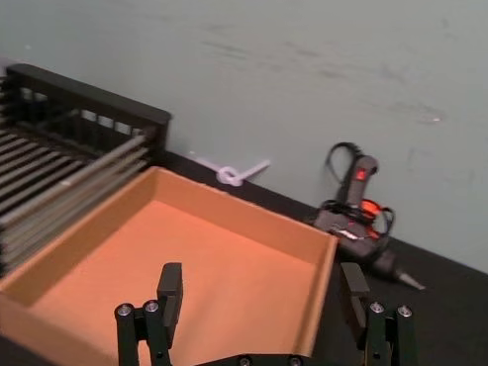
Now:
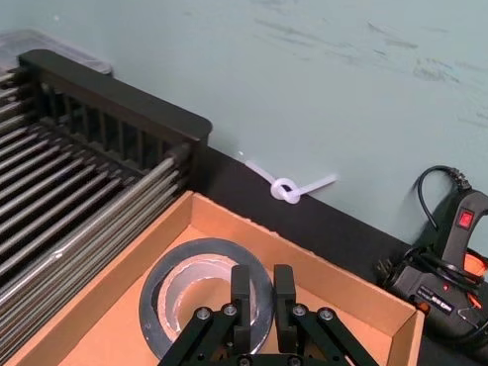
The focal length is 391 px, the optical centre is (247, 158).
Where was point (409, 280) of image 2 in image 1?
[324, 220]
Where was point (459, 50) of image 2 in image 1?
[345, 56]
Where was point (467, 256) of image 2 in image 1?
[364, 202]
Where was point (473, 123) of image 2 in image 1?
[360, 107]
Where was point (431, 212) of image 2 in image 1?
[341, 180]
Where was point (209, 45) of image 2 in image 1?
[166, 62]
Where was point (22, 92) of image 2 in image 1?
[5, 97]
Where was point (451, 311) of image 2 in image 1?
[356, 239]
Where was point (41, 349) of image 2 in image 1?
[48, 259]
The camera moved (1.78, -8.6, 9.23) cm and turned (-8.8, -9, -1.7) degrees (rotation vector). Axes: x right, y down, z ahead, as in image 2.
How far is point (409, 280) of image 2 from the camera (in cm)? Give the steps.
Same point in image 1: (324, 220)
Lens distortion: small
With the camera's turn undone = (324, 220) rotated by (8.8, 9, 1.7) degrees = (388, 164)
Parallax in y = 164 - 280 = -116 px
Pixels from centre = 164 - 158 = 6 px
Depth = (focal length * move down - pixels from centre * move ahead) / parallax = (391 * (-8.6) - 6 * 9.23) / (-116) = (-3362.6 - 55.38) / (-116) = -3417.98 / (-116) = 29.5 cm
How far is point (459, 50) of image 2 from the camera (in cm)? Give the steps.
Same point in image 1: (345, 56)
Lens distortion: small
With the camera's turn undone = (345, 56) rotated by (8.8, 9, 1.7) degrees = (426, -15)
Parallax in y = -15 - 50 = -65 px
Pixels from centre = -15 - 158 = -173 px
Depth = (focal length * move down - pixels from centre * move ahead) / parallax = (391 * (-8.6) - (-173) * 9.23) / (-65) = (-3362.6 - (-1596.79)) / (-65) = -1765.81 / (-65) = 27.2 cm
